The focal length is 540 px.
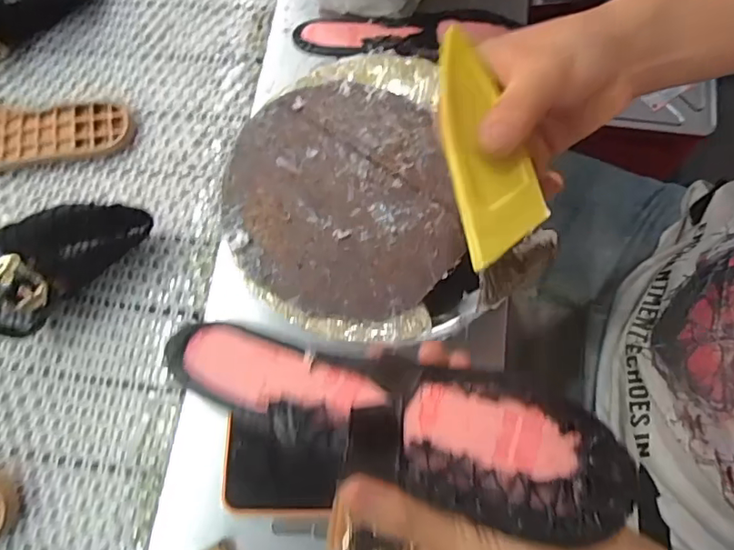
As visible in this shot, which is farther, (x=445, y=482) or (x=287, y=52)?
(x=287, y=52)

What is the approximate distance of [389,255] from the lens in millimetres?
380

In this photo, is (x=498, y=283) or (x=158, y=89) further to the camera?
(x=158, y=89)

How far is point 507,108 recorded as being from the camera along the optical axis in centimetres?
25.0

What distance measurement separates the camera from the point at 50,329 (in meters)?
0.48

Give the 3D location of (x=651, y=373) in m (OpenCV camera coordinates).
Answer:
(0.226, 0.077, 0.426)

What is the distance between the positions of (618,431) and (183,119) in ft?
1.60

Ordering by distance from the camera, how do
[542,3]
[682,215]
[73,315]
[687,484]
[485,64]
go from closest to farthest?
[485,64], [687,484], [73,315], [682,215], [542,3]

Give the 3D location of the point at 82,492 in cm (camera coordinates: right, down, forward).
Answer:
(-22.5, 17.1, 44.9)

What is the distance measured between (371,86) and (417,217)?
0.378ft

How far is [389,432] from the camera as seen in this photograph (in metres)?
0.24

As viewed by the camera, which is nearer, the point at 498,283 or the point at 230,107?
the point at 498,283

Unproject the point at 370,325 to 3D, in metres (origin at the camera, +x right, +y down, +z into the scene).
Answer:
(0.003, 0.033, 0.370)

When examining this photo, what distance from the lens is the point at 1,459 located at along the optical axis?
461mm

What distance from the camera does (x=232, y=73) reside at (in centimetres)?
53.1

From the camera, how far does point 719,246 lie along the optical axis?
1.323ft

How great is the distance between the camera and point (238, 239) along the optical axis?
38.8cm

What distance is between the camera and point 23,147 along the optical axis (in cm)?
51.6

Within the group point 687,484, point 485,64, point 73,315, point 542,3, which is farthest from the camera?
point 542,3

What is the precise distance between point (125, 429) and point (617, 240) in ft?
1.62

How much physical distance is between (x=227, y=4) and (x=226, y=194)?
0.909ft

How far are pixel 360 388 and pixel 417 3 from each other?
0.39 meters

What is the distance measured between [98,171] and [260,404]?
37.4cm
